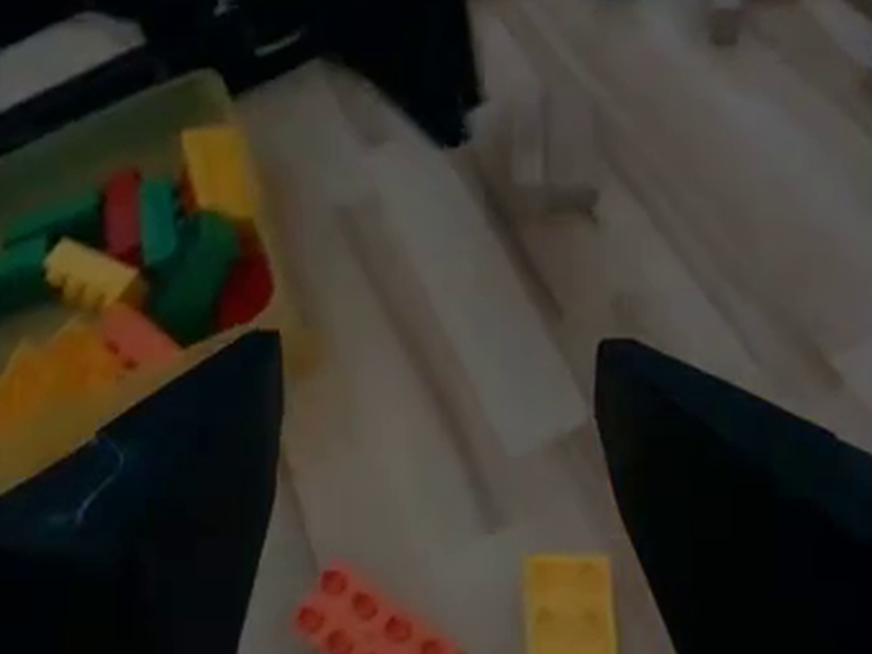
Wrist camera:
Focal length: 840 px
Relative to where the gripper currently aims, the orange brick at (375, 642) lies one centimetre to the left and twenty centimetres down.
To line up on the yellow brick at (570, 580), the camera view shows the gripper should go down.
In the gripper's forward direction, the gap from the tips to the orange brick at (375, 642) measures fourteen centimetres.
The side-to-side move that centers the gripper on the yellow brick at (570, 580) is six centimetres to the right.
The approach depth from the fingertips to the yellow brick at (570, 580) is about fourteen centimetres.
